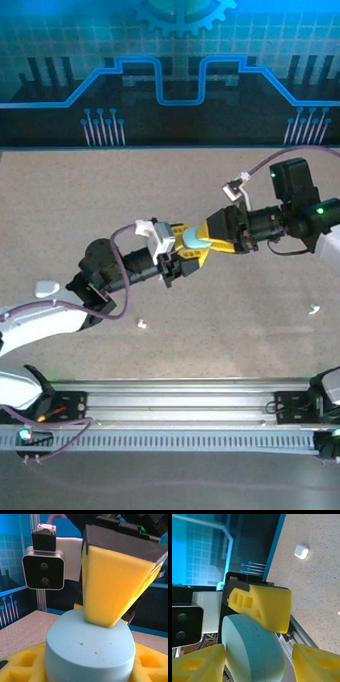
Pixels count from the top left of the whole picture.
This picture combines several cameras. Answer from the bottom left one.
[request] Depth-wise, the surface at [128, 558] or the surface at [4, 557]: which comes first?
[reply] the surface at [128, 558]
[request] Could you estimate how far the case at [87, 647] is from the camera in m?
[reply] 0.050 metres
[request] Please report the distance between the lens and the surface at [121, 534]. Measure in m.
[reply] 0.087 metres
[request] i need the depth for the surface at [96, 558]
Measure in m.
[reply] 0.064 metres
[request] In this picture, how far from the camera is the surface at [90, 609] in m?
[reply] 0.067 metres
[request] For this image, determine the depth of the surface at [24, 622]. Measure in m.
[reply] 0.674 metres
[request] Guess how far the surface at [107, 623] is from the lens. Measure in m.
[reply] 0.068 metres
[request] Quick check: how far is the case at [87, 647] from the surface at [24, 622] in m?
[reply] 0.696 metres
